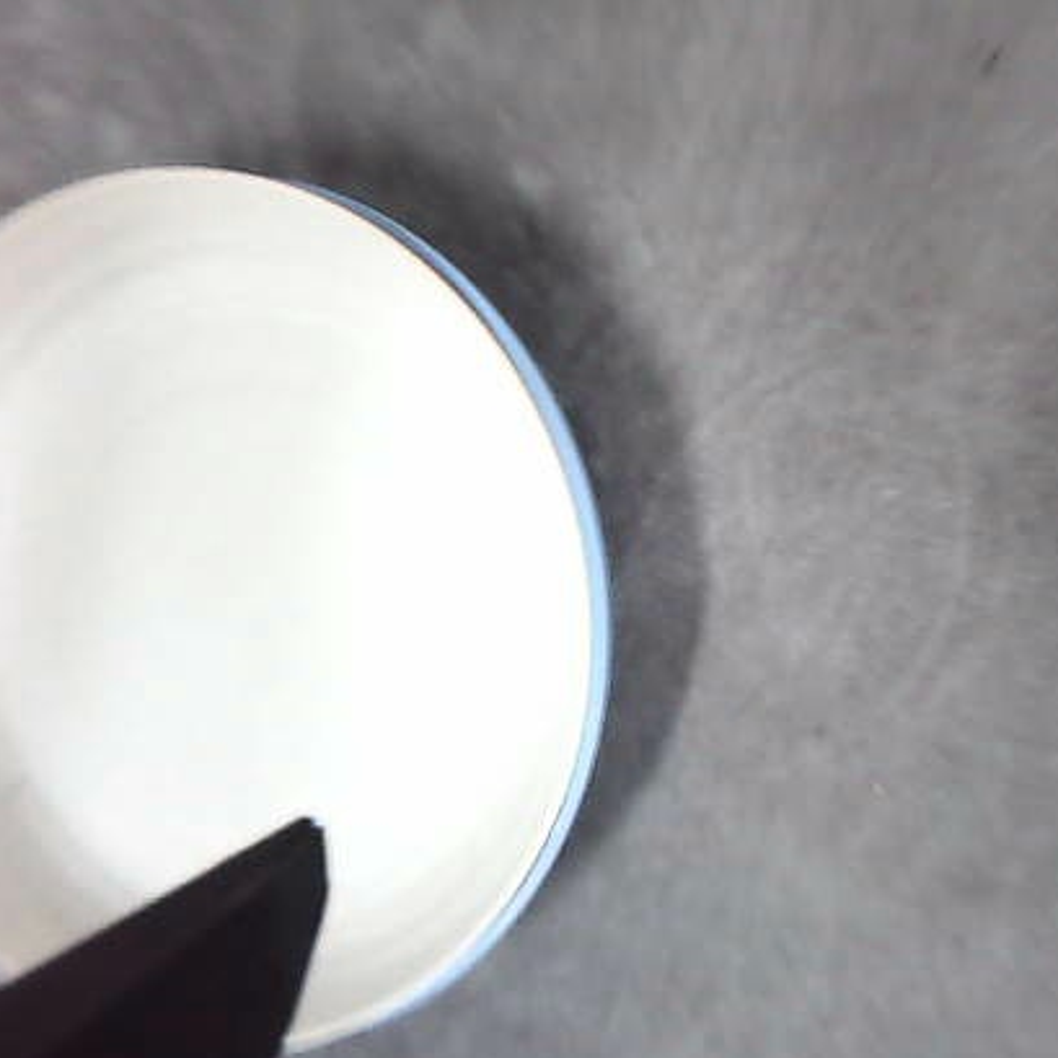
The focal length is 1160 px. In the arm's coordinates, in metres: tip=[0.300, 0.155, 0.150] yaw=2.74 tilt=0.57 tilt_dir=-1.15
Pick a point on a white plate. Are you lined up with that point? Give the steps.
White plate: at (231, 549)
Going straight down, the gripper lands at: (965, 726)
Gap right in the picture ~ -0.183 m
Gap up in the picture ~ 0.035 m
Picture right, in the arm's axes = (cos(yaw), sin(yaw)) = (cos(2.74), sin(2.74)) = (-0.920, 0.391)
Picture up, in the arm's axes = (-sin(yaw), cos(yaw)) = (-0.391, -0.920)
Move = gap right * picture right + gap up * picture up = -0.183 * (-0.920, 0.391) + 0.035 * (-0.391, -0.920) = (0.155, -0.104) m
Target = tip + move = (0.300, 0.155) + (0.155, -0.104) = (0.455, 0.051) m
Length of the move = sqrt(0.155**2 + (-0.104)**2) = 0.187 m
Lined up (within 0.02 m)? 0.187 >= 0.02, so no
